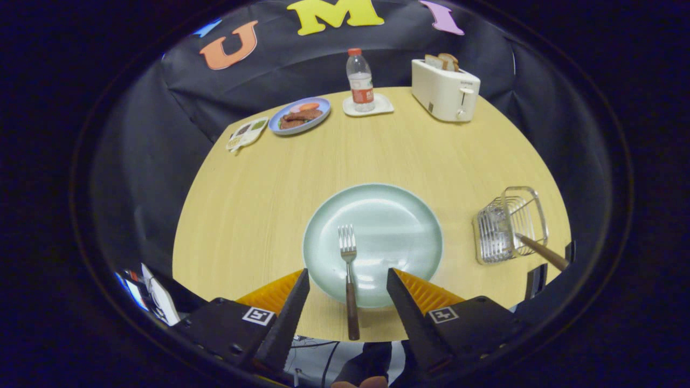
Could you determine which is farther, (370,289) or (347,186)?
(347,186)

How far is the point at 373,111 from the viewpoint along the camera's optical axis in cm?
42.0

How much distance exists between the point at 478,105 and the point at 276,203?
29.10 inches

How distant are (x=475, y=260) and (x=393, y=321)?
6.24 inches

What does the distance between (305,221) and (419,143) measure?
0.956 feet

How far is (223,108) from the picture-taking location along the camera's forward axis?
1.829ft

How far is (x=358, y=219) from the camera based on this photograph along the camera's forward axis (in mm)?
261

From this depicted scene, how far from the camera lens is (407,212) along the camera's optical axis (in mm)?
252

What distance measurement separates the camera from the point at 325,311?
0.193 m

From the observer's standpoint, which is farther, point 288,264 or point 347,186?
point 347,186

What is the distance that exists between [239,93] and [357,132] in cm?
65.4

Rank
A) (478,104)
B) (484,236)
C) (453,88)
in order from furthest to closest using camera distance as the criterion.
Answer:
(478,104), (453,88), (484,236)

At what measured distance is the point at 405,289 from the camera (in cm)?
10.4

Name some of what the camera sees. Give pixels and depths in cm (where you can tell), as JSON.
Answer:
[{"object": "pale green plate", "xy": [399, 215], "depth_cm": 25.2}, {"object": "wooden handle", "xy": [542, 251]}, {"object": "fork", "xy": [349, 269], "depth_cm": 21.7}, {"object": "table", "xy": [259, 215], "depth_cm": 29.7}]

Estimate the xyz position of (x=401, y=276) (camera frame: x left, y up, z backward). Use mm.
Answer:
(-43, -76, -126)

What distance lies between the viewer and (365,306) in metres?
0.179

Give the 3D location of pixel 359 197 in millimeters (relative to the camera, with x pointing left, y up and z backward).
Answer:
(-14, 0, -272)

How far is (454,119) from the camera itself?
34.2cm
